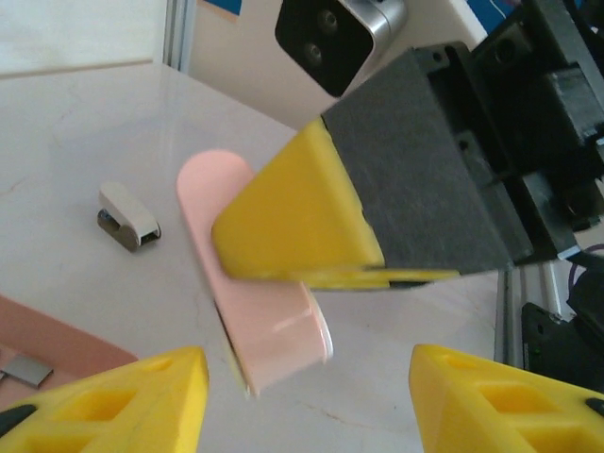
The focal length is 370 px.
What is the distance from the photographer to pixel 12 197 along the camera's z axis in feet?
1.134

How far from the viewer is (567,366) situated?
13.29 inches

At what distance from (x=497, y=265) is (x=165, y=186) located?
40.5cm

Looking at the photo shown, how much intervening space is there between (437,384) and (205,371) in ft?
0.183

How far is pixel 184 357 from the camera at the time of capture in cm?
8.3

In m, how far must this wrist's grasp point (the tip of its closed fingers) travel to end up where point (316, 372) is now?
0.220

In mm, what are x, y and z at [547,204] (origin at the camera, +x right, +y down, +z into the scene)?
(65, -6, 97)

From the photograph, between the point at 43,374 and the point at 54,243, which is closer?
the point at 43,374

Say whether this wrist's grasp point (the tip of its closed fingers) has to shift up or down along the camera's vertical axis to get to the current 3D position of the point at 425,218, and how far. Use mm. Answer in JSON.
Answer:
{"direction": "up", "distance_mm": 36}

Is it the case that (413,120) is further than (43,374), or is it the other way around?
(43,374)

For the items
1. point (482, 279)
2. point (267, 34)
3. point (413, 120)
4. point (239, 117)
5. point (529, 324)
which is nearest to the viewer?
point (413, 120)

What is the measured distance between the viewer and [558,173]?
97mm

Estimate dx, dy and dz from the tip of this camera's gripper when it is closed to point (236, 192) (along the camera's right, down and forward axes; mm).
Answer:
(-19, -44, 4)

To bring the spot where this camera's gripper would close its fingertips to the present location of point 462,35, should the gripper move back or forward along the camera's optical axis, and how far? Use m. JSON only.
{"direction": "forward", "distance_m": 0.026}

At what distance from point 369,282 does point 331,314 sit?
0.860ft

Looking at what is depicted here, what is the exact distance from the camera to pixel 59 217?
13.52 inches

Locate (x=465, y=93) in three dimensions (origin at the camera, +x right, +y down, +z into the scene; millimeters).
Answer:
(44, -36, 100)

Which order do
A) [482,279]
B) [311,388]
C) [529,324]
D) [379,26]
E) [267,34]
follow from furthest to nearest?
1. [267,34]
2. [482,279]
3. [529,324]
4. [311,388]
5. [379,26]

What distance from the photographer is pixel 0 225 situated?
12.48 inches

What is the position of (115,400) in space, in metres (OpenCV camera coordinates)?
(-0.036, 0.034, 0.071)

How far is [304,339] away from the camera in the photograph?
0.307 ft

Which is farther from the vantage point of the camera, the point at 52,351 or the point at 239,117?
the point at 239,117

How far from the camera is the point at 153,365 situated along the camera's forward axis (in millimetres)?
80

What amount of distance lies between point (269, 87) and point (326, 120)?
0.689 meters

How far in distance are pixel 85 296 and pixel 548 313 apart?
492mm

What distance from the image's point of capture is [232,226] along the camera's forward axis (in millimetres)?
89

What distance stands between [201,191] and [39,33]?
2.152 ft
